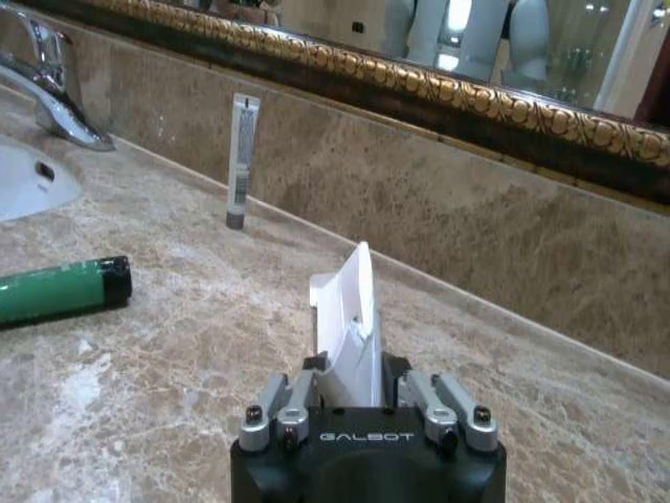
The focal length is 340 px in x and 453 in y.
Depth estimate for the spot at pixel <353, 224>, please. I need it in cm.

Around 46.3 cm.

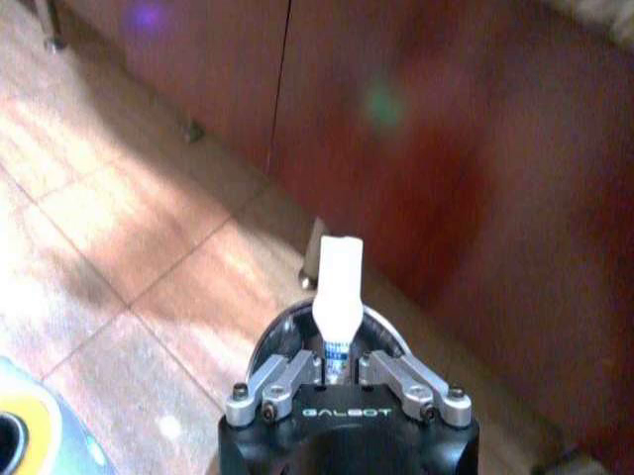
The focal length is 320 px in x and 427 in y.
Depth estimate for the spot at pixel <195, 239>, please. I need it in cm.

Around 77.3 cm.

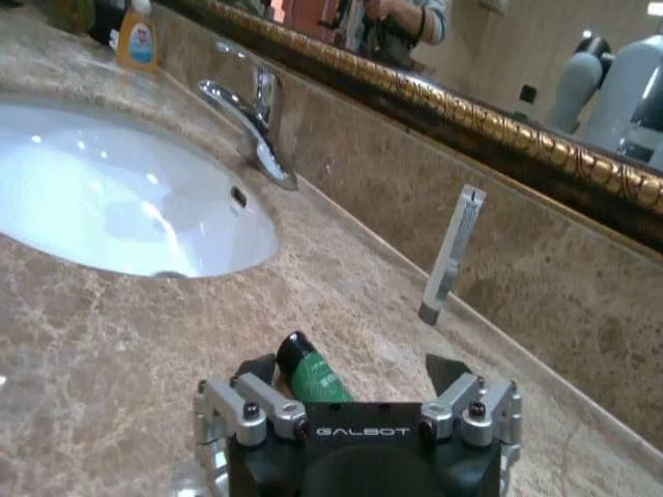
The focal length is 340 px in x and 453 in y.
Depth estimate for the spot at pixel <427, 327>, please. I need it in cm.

Around 35.5 cm.

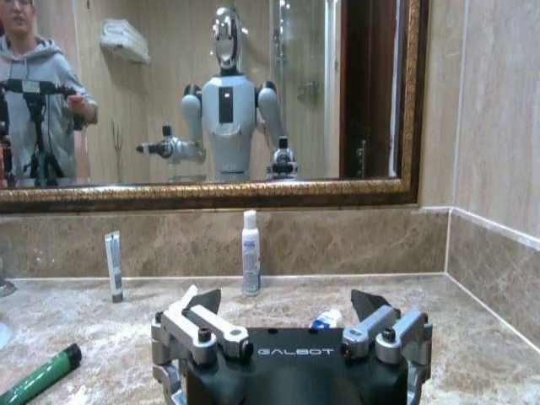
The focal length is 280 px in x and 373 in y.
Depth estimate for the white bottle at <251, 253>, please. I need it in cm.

Around 59.6 cm.

